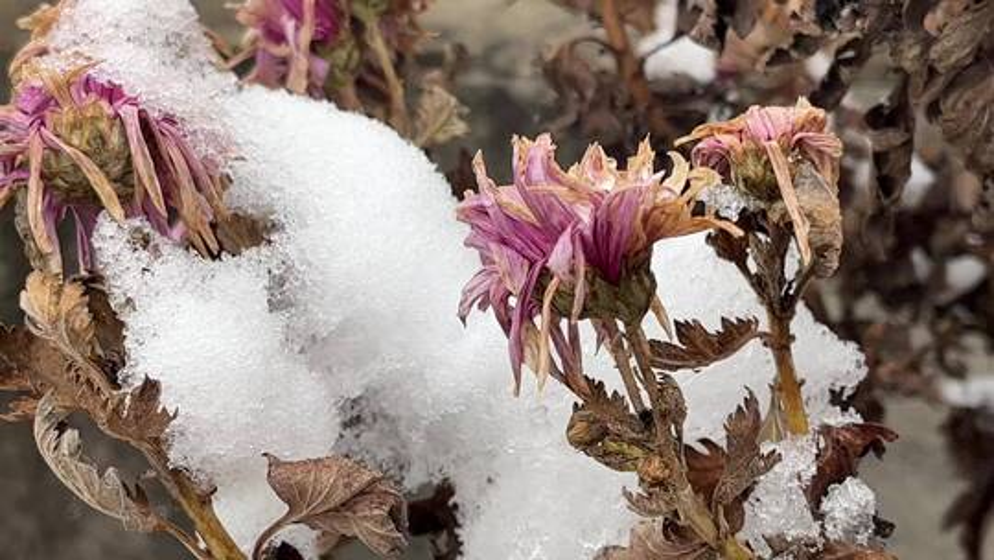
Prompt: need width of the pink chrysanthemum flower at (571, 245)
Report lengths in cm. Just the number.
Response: 4.8

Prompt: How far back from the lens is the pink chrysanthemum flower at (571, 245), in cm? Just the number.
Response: 39.4

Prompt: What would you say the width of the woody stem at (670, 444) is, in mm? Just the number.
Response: 4

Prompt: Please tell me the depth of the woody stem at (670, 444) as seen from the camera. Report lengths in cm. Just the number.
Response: 41.6

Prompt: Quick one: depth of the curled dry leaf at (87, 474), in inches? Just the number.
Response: 17.0

